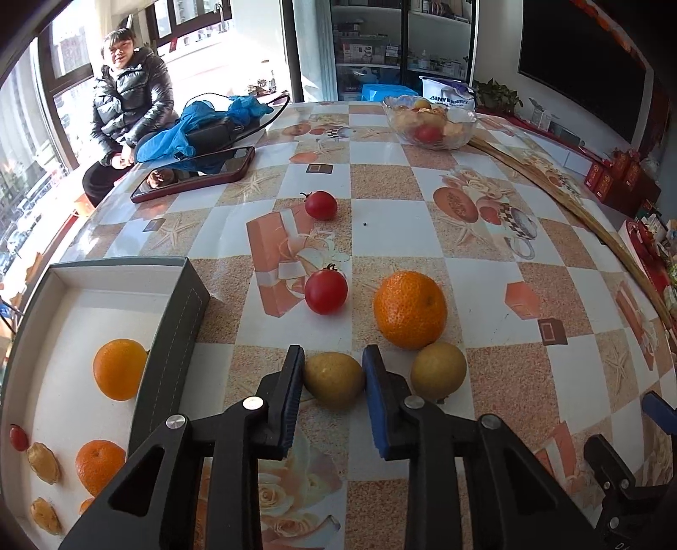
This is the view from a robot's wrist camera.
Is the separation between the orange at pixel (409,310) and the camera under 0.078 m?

no

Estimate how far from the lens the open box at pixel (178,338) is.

0.117 m

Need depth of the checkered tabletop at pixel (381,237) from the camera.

0.177 m

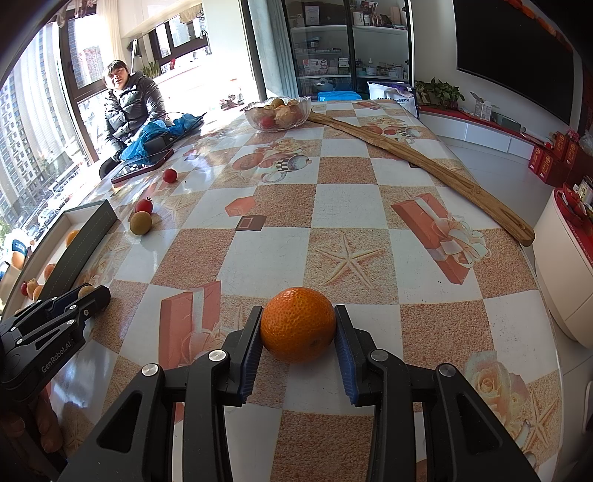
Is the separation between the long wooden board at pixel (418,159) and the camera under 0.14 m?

no

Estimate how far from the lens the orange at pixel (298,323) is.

0.092 m

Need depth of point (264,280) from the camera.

0.151 m

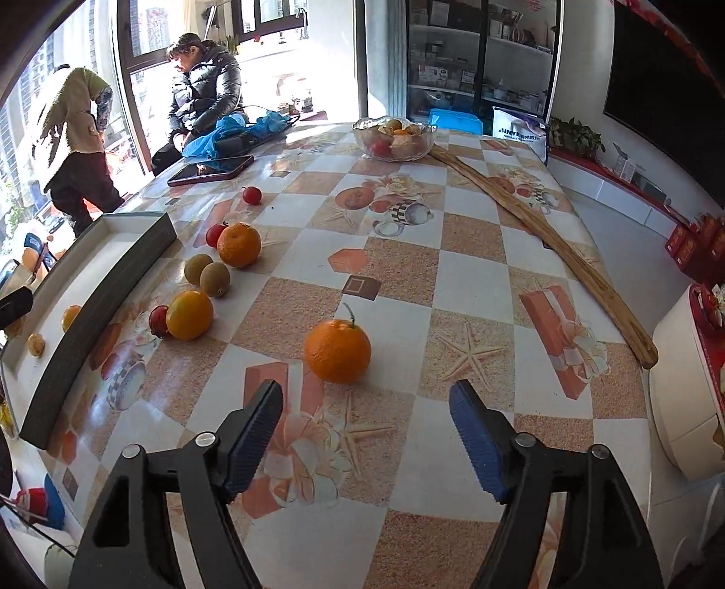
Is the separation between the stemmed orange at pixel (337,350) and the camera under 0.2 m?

yes

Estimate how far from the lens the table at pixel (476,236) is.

0.242 m

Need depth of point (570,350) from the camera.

0.162 m

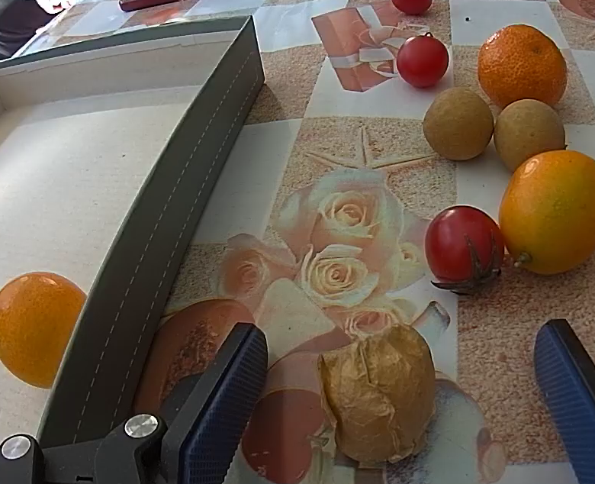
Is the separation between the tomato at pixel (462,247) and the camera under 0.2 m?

yes

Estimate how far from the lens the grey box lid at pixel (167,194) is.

0.144 m

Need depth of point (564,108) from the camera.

0.167 m

